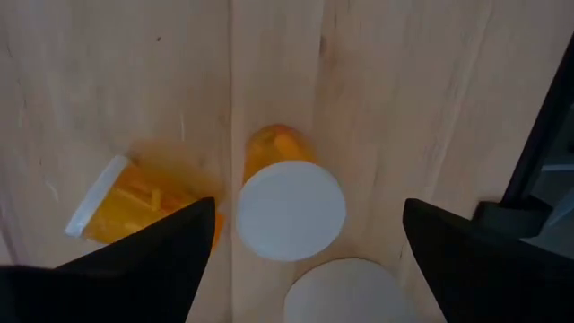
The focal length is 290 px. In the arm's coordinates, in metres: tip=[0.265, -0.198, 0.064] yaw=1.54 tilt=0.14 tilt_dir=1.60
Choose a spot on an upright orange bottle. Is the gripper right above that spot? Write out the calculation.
Upright orange bottle: pixel (286, 194)
Where the gripper would land: (311, 206)
Error right in the image ≈ -0.009 m
Error up in the image ≈ 0.006 m
Image right, in the arm's axes = (cos(yaw), sin(yaw)) = (cos(1.54), sin(1.54)) = (0.031, 1.000)
Image up, in the arm's axes = (-sin(yaw), cos(yaw)) = (-1.000, 0.031)
Move = error right × image right + error up × image up = -0.009 × (0.031, 1.000) + 0.006 × (-1.000, 0.031) = (-0.006, -0.009) m
Target = tip + move = (0.265, -0.198) + (-0.006, -0.009) = (0.259, -0.207) m
Distance to move = √((-0.006)² + (-0.009)²) = 0.011 m
Lined up (within 0.02 m)? 0.011 < 0.02, so yes
